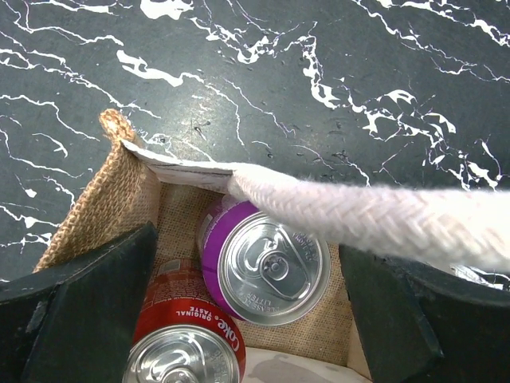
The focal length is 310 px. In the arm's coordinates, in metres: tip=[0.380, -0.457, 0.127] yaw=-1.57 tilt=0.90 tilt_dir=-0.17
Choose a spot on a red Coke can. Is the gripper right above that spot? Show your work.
Red Coke can: at (187, 347)
Where the gripper would land: (245, 233)
Gap right in the image ≈ -0.027 m
Gap up in the image ≈ -0.048 m
Image right, in the arm's axes = (cos(yaw), sin(yaw)) = (cos(-1.57), sin(-1.57)) = (0.001, -1.000)
Image up, in the arm's axes = (-sin(yaw), cos(yaw)) = (1.000, 0.001)
Move = gap right × image right + gap up × image up = -0.027 × (0.001, -1.000) + (-0.048) × (1.000, 0.001) = (-0.048, 0.027) m
New position = tip + move = (0.380, -0.457) + (-0.048, 0.027) = (0.332, -0.430) m
Distance to move = √((-0.048)² + 0.027²) = 0.055 m
Lined up (within 0.02 m)? 0.055 ≥ 0.02, so no
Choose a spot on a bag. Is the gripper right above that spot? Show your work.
Bag: at (120, 192)
Where the gripper would land: (245, 233)
Gap right in the image ≈ -0.051 m
Gap up in the image ≈ 0.019 m
Image right, in the arm's axes = (cos(yaw), sin(yaw)) = (cos(-1.57), sin(-1.57)) = (0.001, -1.000)
Image up, in the arm's axes = (-sin(yaw), cos(yaw)) = (1.000, 0.001)
Move = gap right × image right + gap up × image up = -0.051 × (0.001, -1.000) + 0.019 × (1.000, 0.001) = (0.019, 0.051) m
New position = tip + move = (0.380, -0.457) + (0.019, 0.051) = (0.399, -0.406) m
Distance to move = √(0.019² + 0.051²) = 0.054 m
Lined up (within 0.02 m)? 0.054 ≥ 0.02, so no
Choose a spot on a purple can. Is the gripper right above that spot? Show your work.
Purple can: at (267, 264)
Where the gripper would land: (245, 233)
Gap right in the image ≈ 0.009 m
Gap up in the image ≈ -0.013 m
Image right, in the arm's axes = (cos(yaw), sin(yaw)) = (cos(-1.57), sin(-1.57)) = (0.001, -1.000)
Image up, in the arm's axes = (-sin(yaw), cos(yaw)) = (1.000, 0.001)
Move = gap right × image right + gap up × image up = 0.009 × (0.001, -1.000) + (-0.013) × (1.000, 0.001) = (-0.013, -0.009) m
New position = tip + move = (0.380, -0.457) + (-0.013, -0.009) = (0.367, -0.466) m
Distance to move = √((-0.013)² + (-0.009)²) = 0.016 m
Lined up (within 0.02 m)? 0.016 < 0.02, so yes
